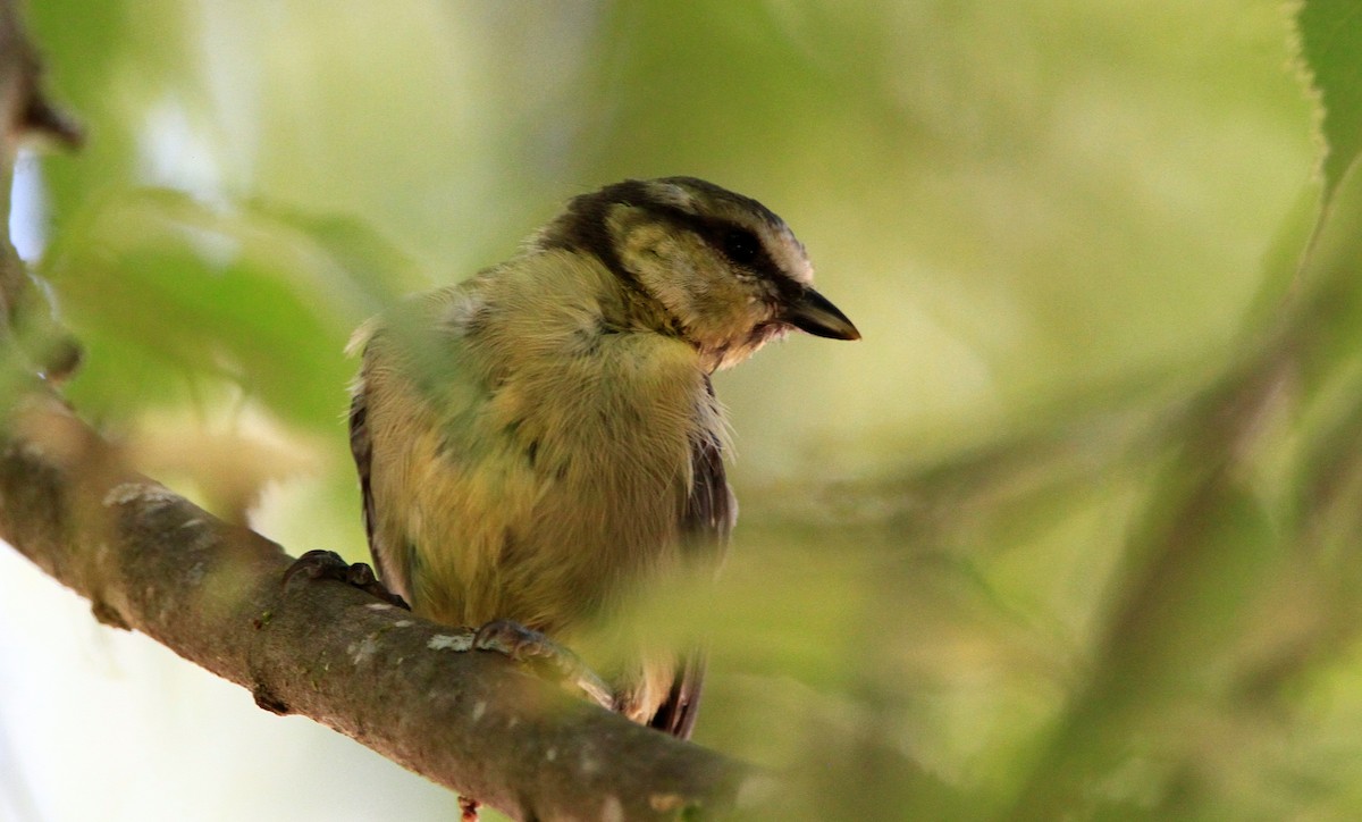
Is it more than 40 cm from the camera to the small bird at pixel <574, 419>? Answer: no
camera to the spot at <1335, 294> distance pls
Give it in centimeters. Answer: Maybe 11.9 cm.
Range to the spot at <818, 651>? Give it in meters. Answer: I'd say 0.123 m.
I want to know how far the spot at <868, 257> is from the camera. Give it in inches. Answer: 5.1 in from the camera.
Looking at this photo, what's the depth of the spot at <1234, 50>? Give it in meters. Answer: It's roughly 0.125 m from the lens.
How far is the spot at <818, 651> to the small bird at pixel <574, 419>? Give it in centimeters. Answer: 13.7 cm or so.
